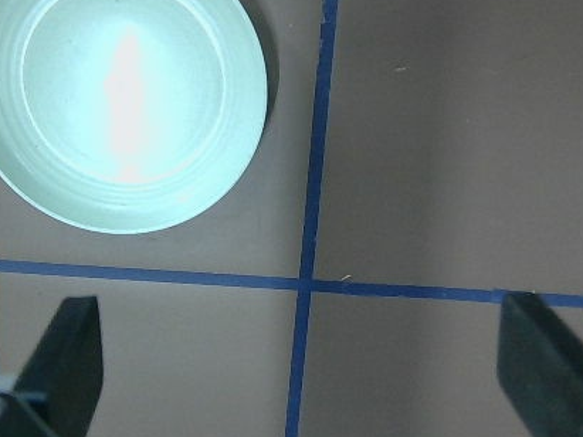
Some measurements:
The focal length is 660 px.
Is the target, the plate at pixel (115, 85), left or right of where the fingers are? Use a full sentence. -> Measured against the claw, the plate at pixel (115, 85) lies left.
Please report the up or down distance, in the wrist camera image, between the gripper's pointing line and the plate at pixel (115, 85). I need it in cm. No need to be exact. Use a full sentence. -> From the hand camera's perspective, the plate at pixel (115, 85) is offset from the gripper centerline by 2 cm up.
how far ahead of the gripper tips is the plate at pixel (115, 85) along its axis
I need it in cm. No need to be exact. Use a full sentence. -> Moving straight along its axis, the tool tip reaches the level of the plate at pixel (115, 85) after 30 cm.
